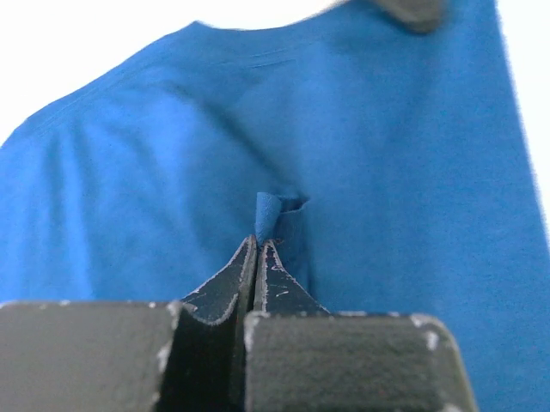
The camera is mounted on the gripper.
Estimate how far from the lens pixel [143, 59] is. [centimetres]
Pixel [143, 59] sits about 23.6 centimetres away.
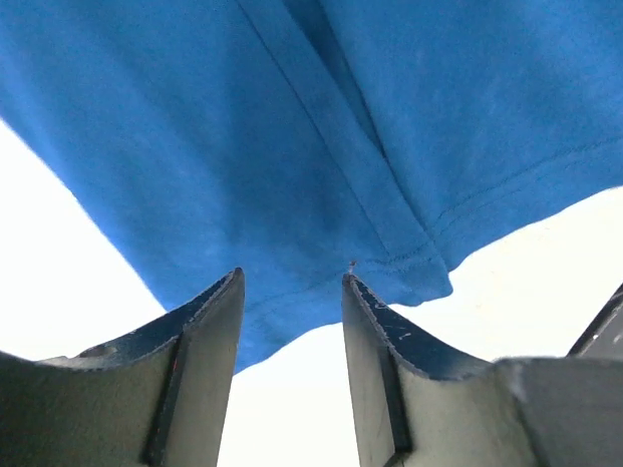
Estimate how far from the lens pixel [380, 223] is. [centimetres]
Pixel [380, 223] sits about 16.3 centimetres away.
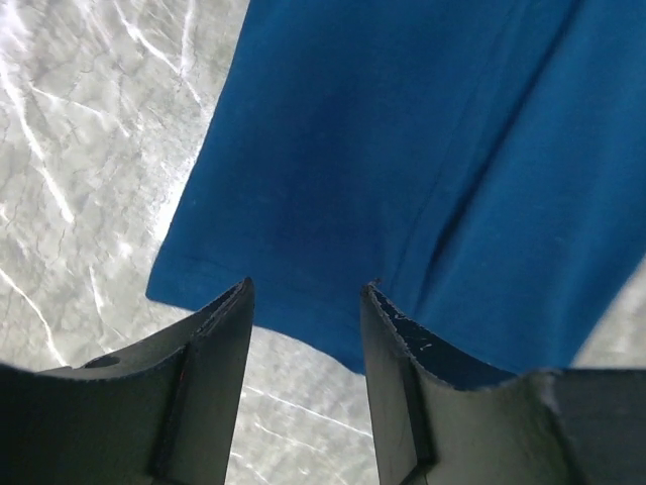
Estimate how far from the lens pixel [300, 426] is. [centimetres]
Pixel [300, 426] sits about 22.4 centimetres away.
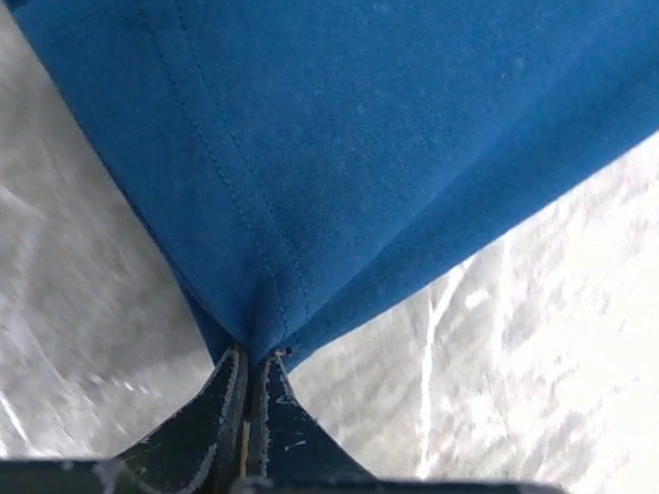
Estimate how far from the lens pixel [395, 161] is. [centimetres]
Pixel [395, 161] sits about 16.1 centimetres away.
